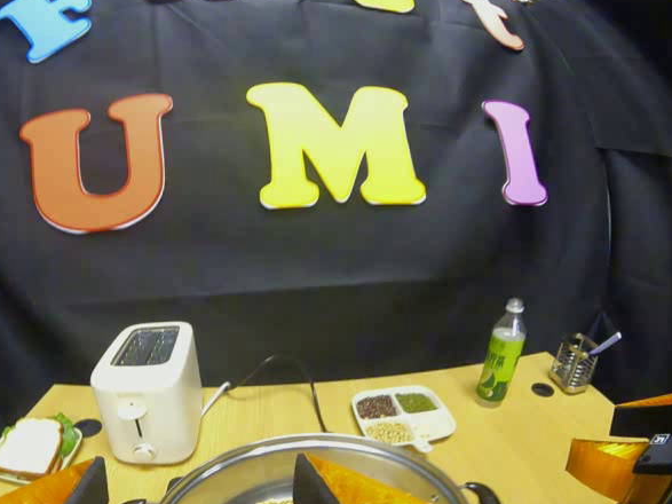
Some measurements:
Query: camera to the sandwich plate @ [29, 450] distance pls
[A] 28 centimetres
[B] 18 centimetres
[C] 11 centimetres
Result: [A]
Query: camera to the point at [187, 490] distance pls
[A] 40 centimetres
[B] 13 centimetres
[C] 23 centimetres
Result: [C]
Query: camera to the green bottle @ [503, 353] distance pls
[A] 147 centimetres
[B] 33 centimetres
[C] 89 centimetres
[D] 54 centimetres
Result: [D]
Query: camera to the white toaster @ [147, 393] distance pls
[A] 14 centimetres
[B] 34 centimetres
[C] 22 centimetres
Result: [B]
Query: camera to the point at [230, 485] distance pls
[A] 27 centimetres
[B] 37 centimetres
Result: [A]
